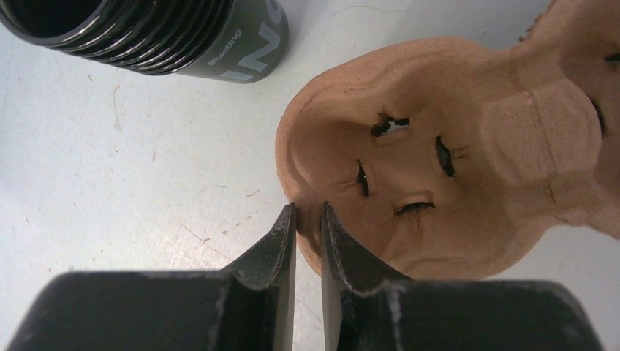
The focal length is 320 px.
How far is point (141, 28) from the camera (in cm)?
11.6
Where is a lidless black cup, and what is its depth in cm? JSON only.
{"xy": [153, 29], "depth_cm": 11.8}
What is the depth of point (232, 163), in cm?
25.1
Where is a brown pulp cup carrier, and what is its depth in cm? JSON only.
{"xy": [453, 168], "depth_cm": 15.0}
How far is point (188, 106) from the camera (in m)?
0.261
